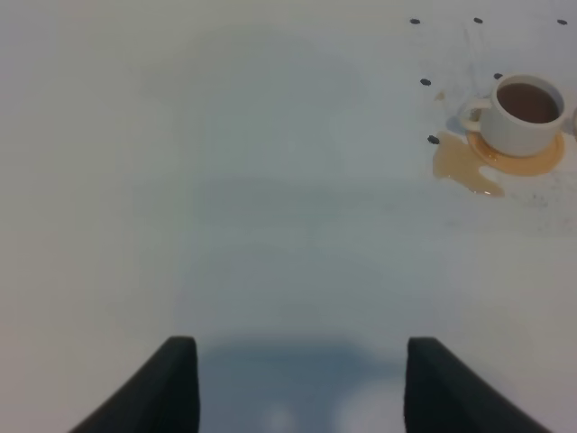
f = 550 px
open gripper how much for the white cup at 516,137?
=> Around 5.1 cm
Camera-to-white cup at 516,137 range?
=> Around 37.5 cm
